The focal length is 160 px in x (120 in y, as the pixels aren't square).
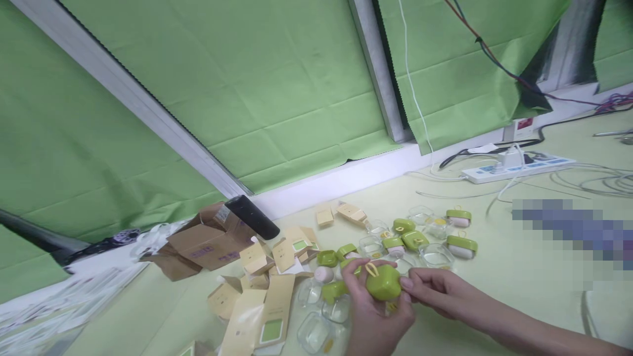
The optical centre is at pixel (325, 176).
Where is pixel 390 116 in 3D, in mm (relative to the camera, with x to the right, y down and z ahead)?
(253, -309, 617)

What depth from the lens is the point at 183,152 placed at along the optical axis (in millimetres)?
558

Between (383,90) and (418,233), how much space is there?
614mm

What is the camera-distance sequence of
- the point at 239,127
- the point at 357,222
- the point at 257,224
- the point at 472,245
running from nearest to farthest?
the point at 472,245
the point at 357,222
the point at 257,224
the point at 239,127

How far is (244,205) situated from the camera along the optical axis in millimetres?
494

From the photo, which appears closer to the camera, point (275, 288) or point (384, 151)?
point (275, 288)

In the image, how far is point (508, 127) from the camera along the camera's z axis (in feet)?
2.12

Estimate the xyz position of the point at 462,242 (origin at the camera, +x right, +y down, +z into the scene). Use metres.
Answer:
(0.256, 0.163, 0.294)

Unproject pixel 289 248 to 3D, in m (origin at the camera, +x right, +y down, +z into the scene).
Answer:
(-0.090, 0.241, 0.395)

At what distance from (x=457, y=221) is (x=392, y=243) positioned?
154mm

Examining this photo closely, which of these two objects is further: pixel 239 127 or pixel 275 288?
pixel 239 127

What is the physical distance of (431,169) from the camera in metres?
0.63

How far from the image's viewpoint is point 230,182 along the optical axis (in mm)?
630

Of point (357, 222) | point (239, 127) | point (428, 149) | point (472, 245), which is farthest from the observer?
point (428, 149)

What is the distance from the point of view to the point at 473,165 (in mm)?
567

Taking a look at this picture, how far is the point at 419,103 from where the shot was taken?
0.57 m

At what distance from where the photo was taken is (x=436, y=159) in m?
0.65

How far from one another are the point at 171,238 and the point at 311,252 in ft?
1.25

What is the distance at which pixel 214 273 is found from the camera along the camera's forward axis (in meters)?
0.49

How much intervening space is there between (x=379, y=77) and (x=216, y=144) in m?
0.66

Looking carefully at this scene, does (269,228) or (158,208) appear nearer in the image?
(269,228)

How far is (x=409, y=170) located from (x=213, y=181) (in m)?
0.78

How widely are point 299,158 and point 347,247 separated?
46.7 cm
